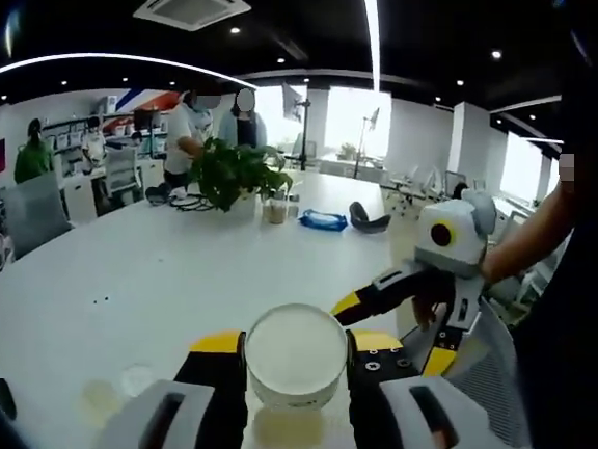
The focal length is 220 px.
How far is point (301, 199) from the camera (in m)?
1.15
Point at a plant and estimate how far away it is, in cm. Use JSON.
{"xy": [234, 172], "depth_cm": 67.8}
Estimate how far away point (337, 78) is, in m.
4.57
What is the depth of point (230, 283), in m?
0.48
